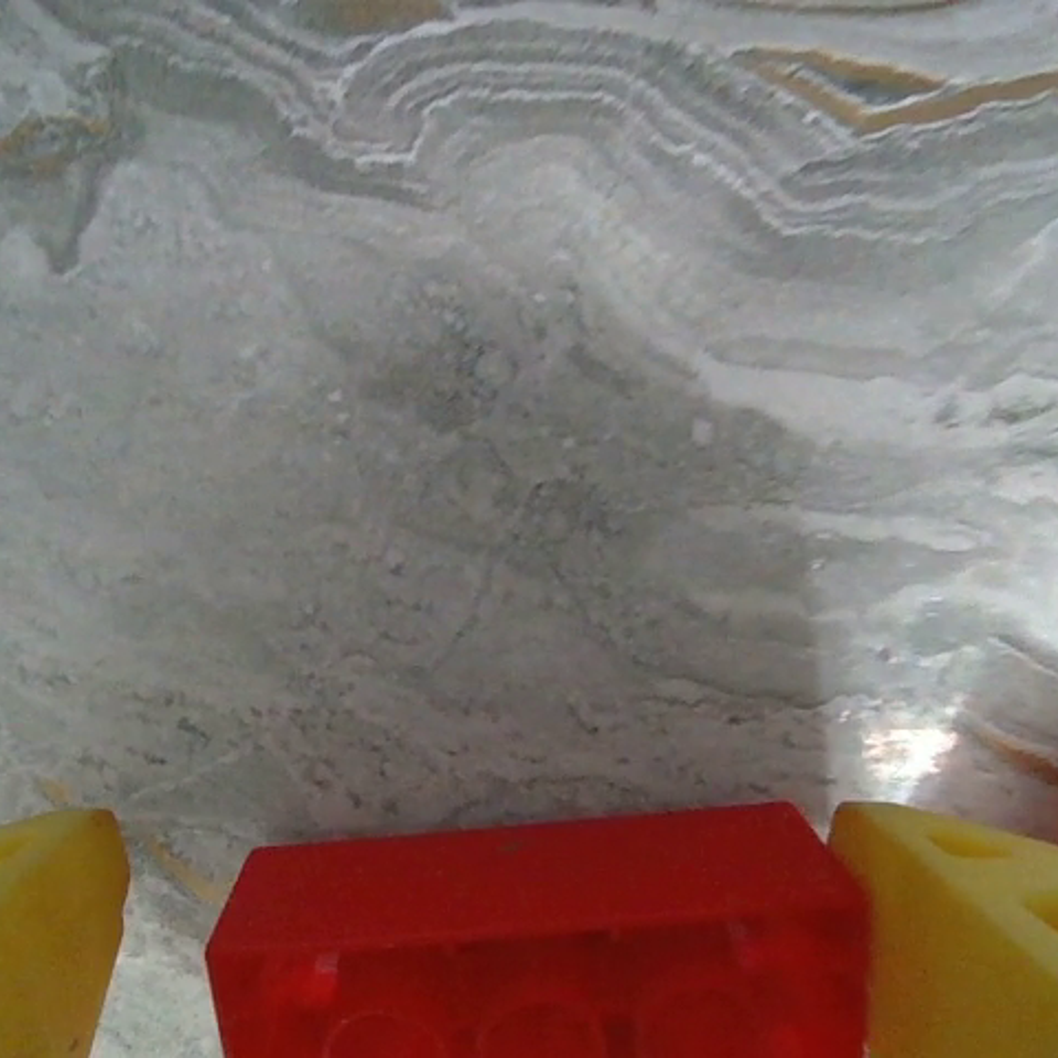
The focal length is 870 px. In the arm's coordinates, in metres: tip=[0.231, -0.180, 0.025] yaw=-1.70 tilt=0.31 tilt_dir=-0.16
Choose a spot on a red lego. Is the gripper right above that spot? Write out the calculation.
Red lego: at (547, 937)
Spot straight below the gripper: (470, 855)
Offset right in the image ~ 0.007 m
Offset up in the image ~ -0.003 m
Image right, in the arm's axes = (cos(yaw), sin(yaw)) = (cos(-1.70), sin(-1.70)) = (-0.129, -0.992)
Image up, in the arm's axes = (-sin(yaw), cos(yaw)) = (0.992, -0.129)
Move = offset right * image right + offset up * image up = 0.007 * (-0.129, -0.992) + (-0.003) * (0.992, -0.129) = (-0.004, -0.007) m
New position = tip + move = (0.231, -0.180) + (-0.004, -0.007) = (0.227, -0.187) m
Length of the move = sqrt((-0.004)**2 + (-0.007)**2) = 0.008 m
Lined up (within 0.02 m)? 0.008 < 0.02, so yes
